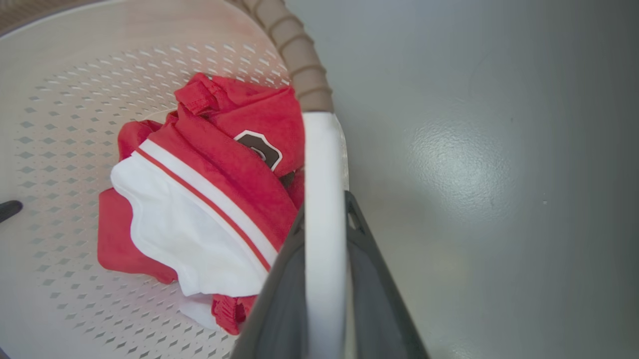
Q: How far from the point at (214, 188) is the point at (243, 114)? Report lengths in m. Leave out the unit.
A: 0.050
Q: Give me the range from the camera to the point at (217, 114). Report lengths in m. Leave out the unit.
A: 0.162
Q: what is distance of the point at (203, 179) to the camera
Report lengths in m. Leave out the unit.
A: 0.143
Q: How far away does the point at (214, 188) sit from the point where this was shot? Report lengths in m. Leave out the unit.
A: 0.141
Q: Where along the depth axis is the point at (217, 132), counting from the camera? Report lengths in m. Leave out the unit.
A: 0.154
